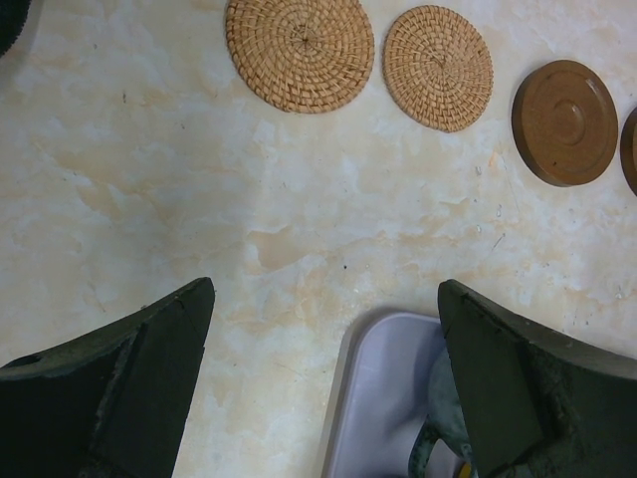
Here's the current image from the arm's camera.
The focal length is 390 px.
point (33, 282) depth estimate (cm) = 22
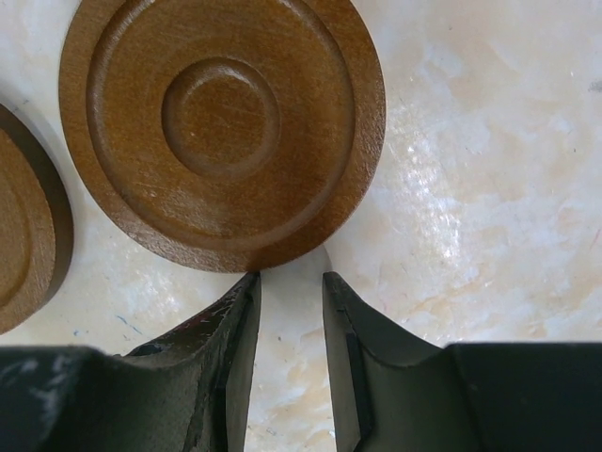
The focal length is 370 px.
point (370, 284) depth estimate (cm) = 15
